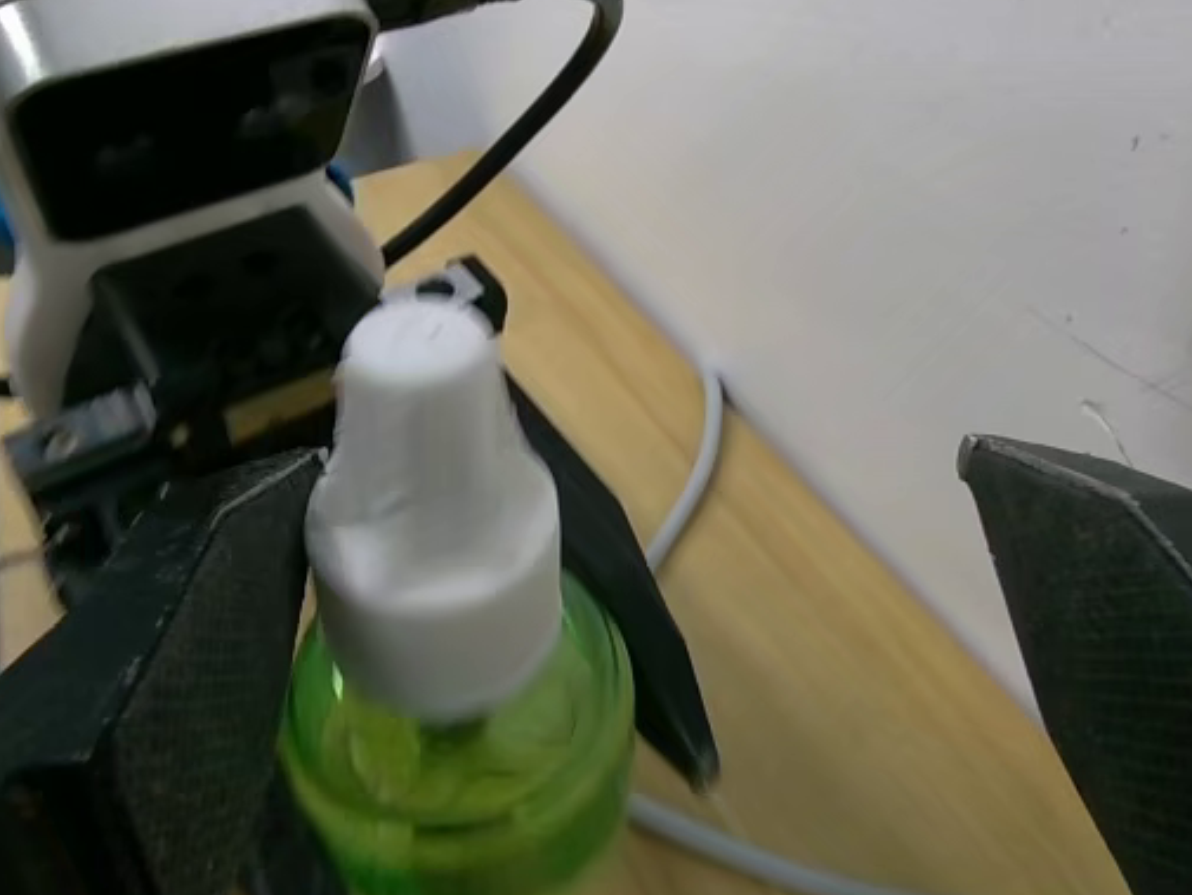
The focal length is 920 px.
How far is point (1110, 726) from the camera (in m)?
0.076
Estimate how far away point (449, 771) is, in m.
0.102
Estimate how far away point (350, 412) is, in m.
0.087
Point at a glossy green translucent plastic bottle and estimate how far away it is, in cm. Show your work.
Location: (454, 825)
Endpoints: (295, 793), (632, 729)
Size in pixels = sqrt((632 - 295)^2 + (793 - 729)^2) = 343 px
Physical size: about 4.0 cm
Distance = focal length * physical size / size in pixels = 920 * 4.0 / 343 = 10.7 cm
